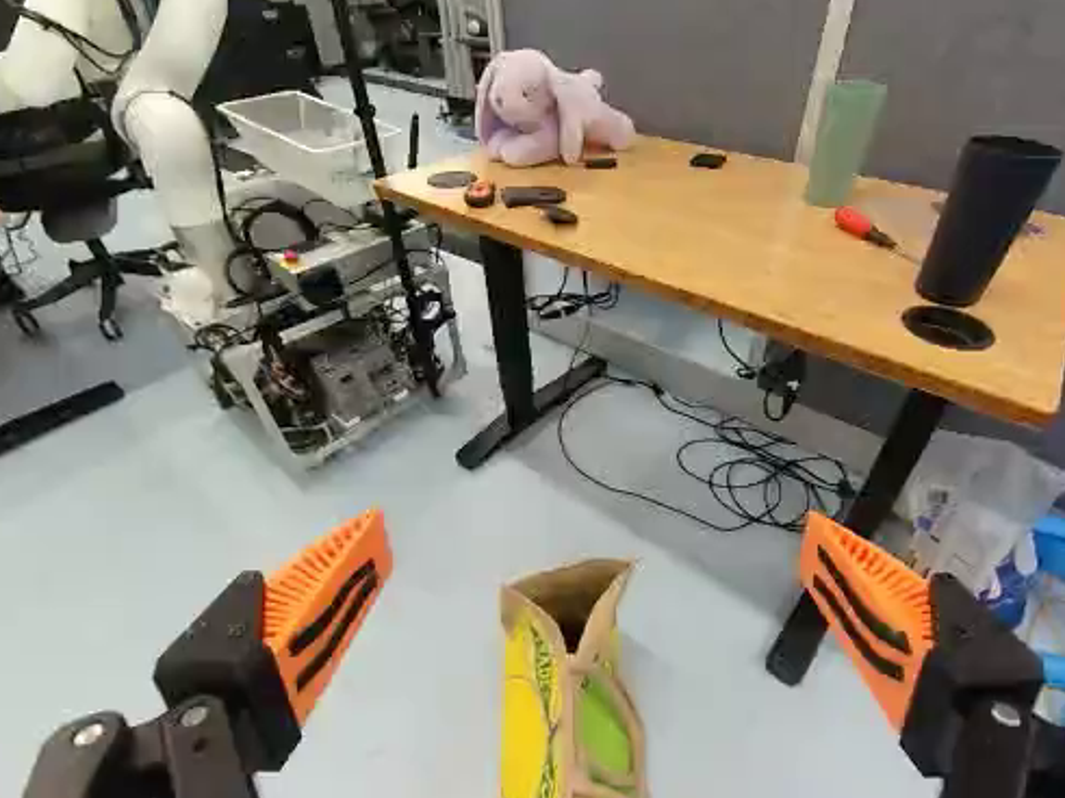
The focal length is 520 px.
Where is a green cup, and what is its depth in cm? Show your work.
Location: (844, 144)
Endpoints: (816, 135), (868, 149)
Size in pixels = sqrt((868 - 816)^2 + (149 - 135)^2) = 54 px
Real size: about 8.2 cm
Depth = focal length * real size / size in pixels = 520 * 8.2 / 54 = 79.0 cm
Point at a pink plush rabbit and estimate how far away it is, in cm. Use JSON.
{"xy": [543, 111], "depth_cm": 94.9}
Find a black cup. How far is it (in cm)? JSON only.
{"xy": [990, 217], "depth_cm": 53.4}
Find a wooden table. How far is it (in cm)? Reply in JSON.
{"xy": [751, 243], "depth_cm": 73.0}
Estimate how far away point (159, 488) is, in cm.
129.4
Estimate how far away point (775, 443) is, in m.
1.419
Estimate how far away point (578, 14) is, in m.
1.124
